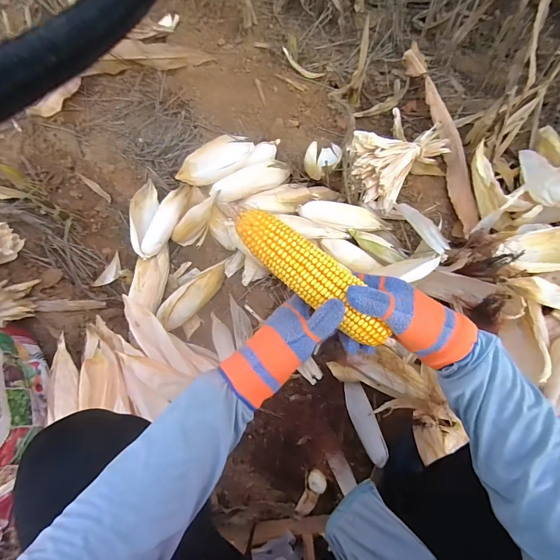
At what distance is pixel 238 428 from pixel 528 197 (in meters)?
0.878

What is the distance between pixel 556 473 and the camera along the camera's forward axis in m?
0.240

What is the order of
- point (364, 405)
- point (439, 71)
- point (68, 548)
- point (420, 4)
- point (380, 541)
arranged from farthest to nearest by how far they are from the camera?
point (420, 4), point (439, 71), point (364, 405), point (380, 541), point (68, 548)

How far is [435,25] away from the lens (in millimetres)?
1049

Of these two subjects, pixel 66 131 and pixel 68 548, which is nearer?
pixel 68 548

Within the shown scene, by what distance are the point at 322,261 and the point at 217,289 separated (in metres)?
0.559

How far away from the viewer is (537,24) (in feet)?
2.377

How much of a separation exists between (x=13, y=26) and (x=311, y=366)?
1.628 m

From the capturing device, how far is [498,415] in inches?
10.33

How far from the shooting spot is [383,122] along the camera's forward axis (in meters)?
1.000

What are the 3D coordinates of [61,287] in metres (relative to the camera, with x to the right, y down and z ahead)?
(-0.593, 0.020, 0.853)

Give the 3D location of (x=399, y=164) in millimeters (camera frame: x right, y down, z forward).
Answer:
(297, -287, 779)

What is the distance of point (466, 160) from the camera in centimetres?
81.4

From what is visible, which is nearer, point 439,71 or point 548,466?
point 548,466

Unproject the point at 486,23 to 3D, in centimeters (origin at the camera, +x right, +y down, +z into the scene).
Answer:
(68.8, -85.4, 104.5)

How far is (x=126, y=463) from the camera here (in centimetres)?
27.0

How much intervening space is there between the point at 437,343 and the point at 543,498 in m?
0.133

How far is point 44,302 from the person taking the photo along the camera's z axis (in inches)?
31.25

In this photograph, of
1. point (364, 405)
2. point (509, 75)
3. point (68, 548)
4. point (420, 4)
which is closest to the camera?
point (68, 548)

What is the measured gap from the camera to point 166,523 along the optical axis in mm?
258

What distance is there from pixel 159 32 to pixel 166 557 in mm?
1441

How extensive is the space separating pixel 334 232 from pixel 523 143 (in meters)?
0.609

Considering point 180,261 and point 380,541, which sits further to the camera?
point 180,261
